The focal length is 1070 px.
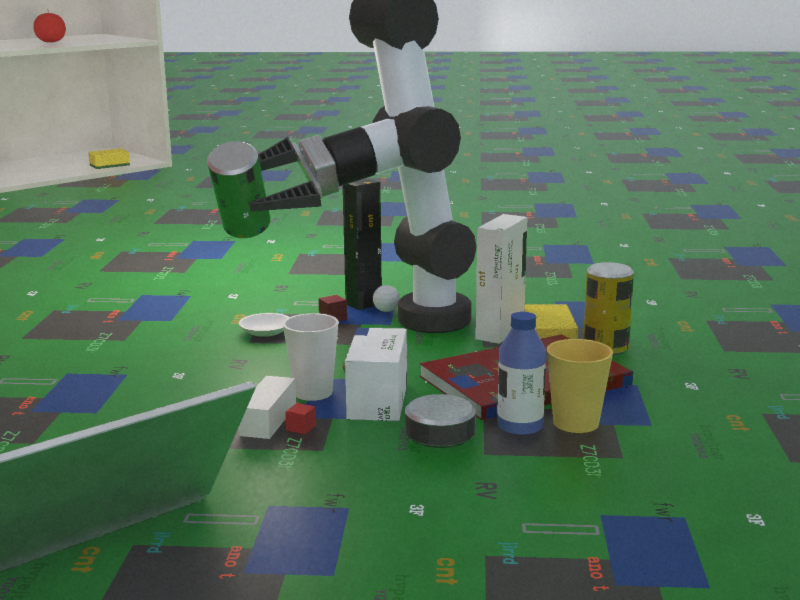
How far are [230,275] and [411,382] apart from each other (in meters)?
0.590

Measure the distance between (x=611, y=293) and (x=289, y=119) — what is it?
228.4cm

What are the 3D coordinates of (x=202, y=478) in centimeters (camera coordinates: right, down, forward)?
(-20.4, 18.4, 110.4)

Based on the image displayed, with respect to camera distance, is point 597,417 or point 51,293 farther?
point 51,293

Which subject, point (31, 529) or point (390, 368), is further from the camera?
point (390, 368)

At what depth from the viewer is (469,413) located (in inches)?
49.80

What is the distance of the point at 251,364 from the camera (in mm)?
1511

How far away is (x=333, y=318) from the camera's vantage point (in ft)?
4.585

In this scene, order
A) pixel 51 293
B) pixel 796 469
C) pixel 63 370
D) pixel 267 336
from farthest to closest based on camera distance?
pixel 51 293 > pixel 267 336 > pixel 63 370 > pixel 796 469

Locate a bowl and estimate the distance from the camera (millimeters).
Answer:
[263, 324], 1655 millimeters

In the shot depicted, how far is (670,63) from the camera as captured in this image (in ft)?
16.859

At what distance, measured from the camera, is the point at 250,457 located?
48.73 inches

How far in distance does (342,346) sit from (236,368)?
0.166m

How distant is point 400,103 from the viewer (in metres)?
1.457

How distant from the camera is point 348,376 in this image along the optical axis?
131.5 cm

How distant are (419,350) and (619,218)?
887 millimetres

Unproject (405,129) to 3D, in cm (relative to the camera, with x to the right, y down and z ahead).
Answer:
(0.7, -22.8, 143.1)

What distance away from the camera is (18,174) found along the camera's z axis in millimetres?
2713

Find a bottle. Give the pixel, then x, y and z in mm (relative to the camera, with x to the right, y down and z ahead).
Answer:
(521, 377), at (144, 92, 1267)
